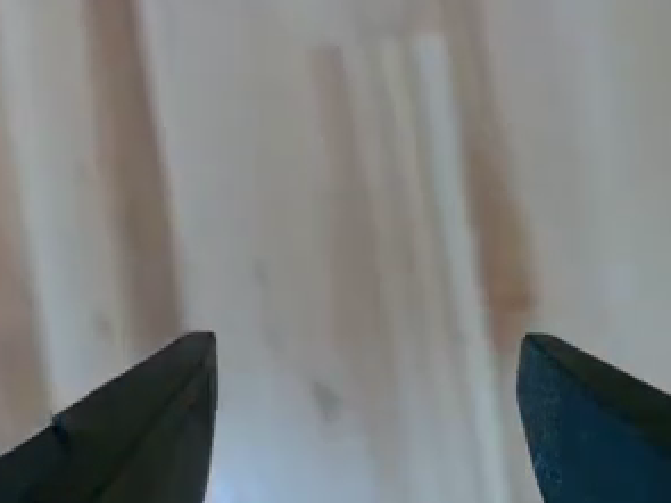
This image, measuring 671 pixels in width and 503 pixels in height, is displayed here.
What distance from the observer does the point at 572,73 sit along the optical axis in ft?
0.712

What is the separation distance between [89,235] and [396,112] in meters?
0.099

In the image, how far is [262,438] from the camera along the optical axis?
0.221 m

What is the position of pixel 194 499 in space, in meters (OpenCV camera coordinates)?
(-0.018, 0.031, 0.093)

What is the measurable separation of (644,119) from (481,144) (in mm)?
48

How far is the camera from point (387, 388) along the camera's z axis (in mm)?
221

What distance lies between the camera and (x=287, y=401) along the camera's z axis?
22.1 cm

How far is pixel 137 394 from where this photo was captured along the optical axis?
0.081m

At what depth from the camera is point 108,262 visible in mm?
220

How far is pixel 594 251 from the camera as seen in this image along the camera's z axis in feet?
0.719

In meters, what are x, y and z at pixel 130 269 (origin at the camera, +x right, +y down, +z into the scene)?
(-0.062, 0.005, 0.220)

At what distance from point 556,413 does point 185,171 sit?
0.150 meters

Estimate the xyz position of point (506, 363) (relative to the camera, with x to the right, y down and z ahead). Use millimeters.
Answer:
(50, 33, 221)

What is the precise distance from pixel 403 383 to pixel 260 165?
78 mm

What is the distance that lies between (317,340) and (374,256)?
0.030 m

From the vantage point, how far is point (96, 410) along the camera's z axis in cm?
7.7

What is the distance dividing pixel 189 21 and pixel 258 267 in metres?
0.076

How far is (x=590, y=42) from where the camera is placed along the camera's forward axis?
0.217 meters
